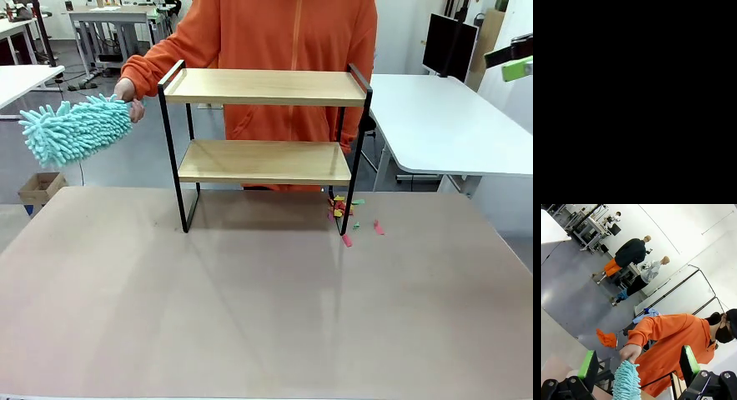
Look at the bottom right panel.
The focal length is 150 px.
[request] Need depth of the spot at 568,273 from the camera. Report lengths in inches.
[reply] 107.8in.
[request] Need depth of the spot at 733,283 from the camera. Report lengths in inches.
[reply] 117.1in.
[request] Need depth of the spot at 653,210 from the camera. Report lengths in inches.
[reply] 178.7in.
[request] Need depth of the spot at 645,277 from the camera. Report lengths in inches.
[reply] 131.7in.
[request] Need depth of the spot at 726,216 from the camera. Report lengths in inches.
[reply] 160.4in.
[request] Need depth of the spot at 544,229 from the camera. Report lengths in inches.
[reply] 43.8in.
